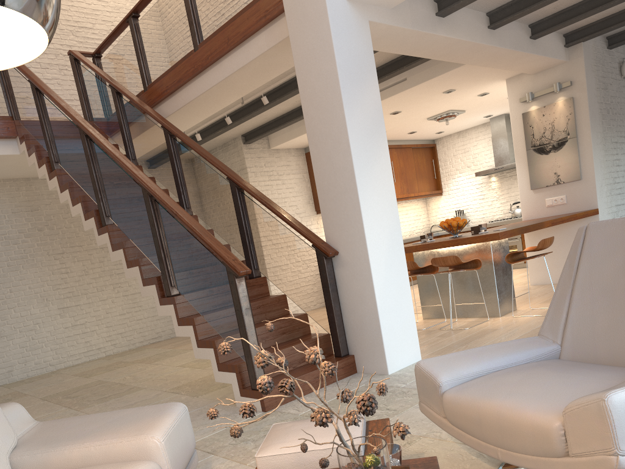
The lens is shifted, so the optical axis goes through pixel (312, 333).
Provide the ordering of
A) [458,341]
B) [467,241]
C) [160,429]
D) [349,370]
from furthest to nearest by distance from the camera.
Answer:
[467,241] → [458,341] → [349,370] → [160,429]

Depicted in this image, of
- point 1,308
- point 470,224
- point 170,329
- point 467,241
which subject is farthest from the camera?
point 470,224

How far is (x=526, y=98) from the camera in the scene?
6.96 metres

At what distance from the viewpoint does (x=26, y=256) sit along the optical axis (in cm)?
783

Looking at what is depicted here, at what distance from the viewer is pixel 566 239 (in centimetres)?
708

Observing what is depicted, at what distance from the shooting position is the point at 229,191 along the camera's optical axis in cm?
515

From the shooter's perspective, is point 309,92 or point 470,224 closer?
point 309,92

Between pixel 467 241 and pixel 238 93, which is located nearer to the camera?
pixel 467 241

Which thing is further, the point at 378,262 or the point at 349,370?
the point at 349,370

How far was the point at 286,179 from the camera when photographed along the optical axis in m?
9.09

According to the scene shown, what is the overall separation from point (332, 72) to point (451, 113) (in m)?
5.33

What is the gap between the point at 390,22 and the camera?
4.31 metres

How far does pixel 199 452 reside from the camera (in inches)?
131

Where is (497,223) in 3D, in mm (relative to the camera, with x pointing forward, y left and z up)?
(9968, -3459, 2058)

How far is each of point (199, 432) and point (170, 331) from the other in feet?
19.4

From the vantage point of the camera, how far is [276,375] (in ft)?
14.1

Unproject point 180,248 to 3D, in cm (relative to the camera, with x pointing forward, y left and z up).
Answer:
(433, 107, 69)

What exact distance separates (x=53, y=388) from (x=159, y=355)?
1.51 meters

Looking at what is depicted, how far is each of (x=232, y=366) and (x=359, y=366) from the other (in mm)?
1102

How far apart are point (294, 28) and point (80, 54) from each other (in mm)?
4072

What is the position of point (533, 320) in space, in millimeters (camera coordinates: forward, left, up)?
(5293, -2201, 134)

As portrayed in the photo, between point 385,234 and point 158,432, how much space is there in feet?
8.70

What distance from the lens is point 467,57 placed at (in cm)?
560
